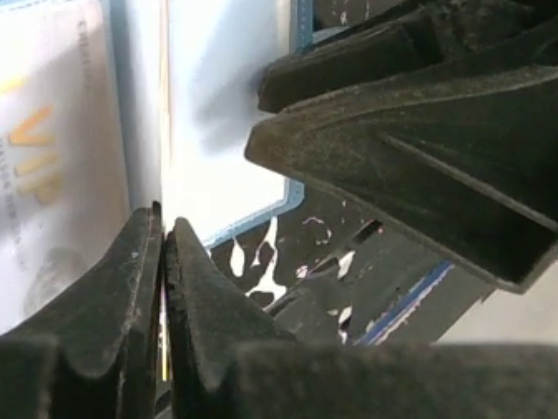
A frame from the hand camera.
Ranking point [339, 240] and point [122, 283] by distance from the camera, which comes out farther?

point [339, 240]

Which is closer: point [283, 296], point [337, 102]?

point [337, 102]

Quick one: depth of point [118, 97]? Report lengths in centimeters.

around 17.2 cm

For this image, determine the depth of point [220, 305]. Report lengths in centimeters.

around 9.2 cm

How far does point [337, 102] sit from point [122, 283]? Report lengths in centimeters.

around 8.8 cm

How far is point [472, 2] from where the picture was taken? Report lengths in centimeters.

around 17.8 cm

